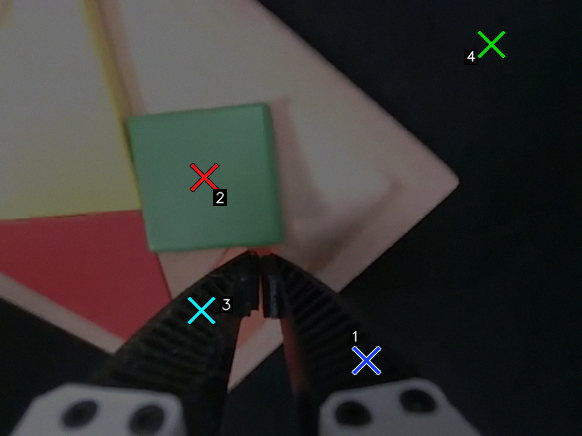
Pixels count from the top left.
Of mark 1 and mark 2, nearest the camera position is mark 1.
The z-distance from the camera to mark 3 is 10.2 centimetres.
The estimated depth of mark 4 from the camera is 10.4 centimetres.
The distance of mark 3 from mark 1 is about 4.1 centimetres.
